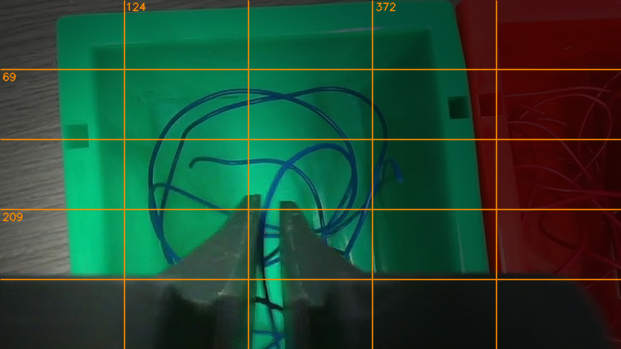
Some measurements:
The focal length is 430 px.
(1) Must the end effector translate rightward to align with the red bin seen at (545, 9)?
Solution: yes
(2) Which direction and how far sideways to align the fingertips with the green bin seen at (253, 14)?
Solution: 4 millimetres to the left
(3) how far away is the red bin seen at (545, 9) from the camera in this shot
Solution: about 132 millimetres
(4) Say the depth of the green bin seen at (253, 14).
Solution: about 125 millimetres
